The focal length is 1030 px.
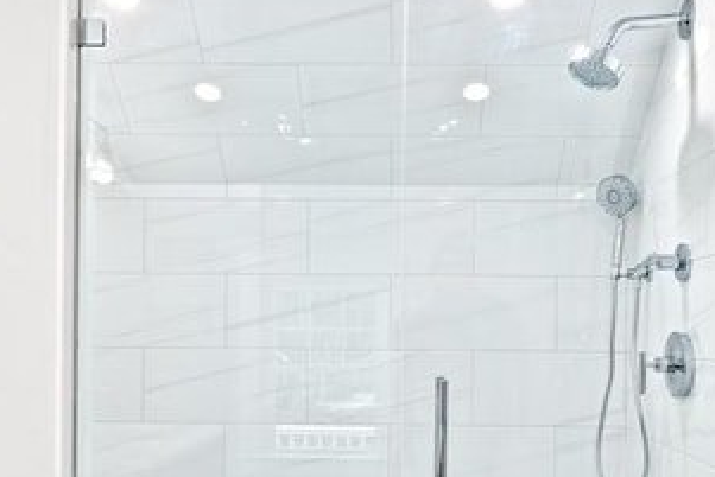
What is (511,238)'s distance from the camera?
7.11 feet

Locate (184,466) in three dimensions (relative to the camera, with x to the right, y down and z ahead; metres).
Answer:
(-0.36, 0.48, 2.14)

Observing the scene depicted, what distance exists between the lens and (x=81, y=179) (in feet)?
6.91

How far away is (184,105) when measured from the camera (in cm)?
220

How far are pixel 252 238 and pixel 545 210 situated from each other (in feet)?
2.02

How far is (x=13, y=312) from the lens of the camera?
2027 millimetres

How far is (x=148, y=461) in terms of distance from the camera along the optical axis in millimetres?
2130

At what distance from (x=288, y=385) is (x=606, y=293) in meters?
0.70

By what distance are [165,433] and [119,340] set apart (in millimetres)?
217

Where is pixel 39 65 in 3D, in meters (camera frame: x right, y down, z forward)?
(-0.62, -0.34, 2.07)

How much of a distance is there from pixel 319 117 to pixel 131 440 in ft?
2.56

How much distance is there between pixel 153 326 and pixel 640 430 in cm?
104

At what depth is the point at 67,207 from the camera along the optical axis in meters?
2.07

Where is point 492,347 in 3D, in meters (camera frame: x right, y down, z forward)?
(0.29, 0.23, 2.16)

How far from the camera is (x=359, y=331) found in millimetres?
2152

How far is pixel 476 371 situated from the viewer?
216 cm

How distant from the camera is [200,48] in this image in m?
2.21

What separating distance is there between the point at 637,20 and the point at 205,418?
48.5 inches
